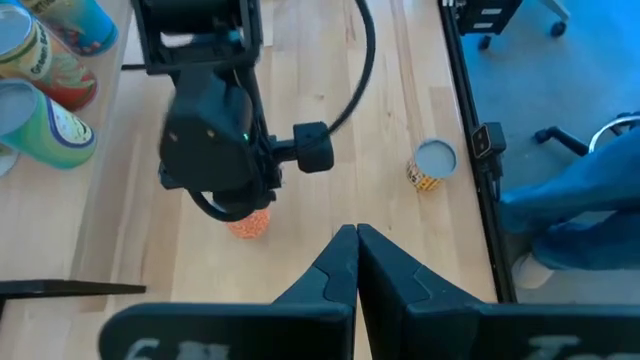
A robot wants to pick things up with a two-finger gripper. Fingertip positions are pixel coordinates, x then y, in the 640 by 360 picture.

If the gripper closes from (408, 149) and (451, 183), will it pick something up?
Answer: Yes

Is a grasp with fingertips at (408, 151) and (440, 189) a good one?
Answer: Yes

